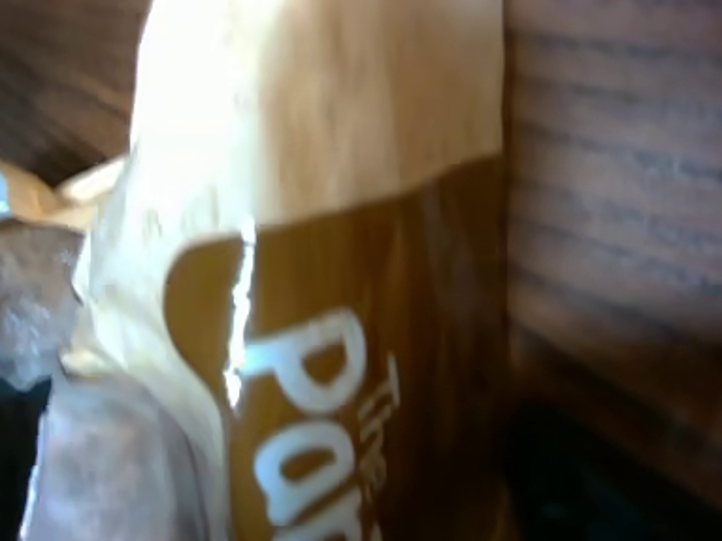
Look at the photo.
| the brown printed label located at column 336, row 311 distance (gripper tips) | 3.5 centimeters |
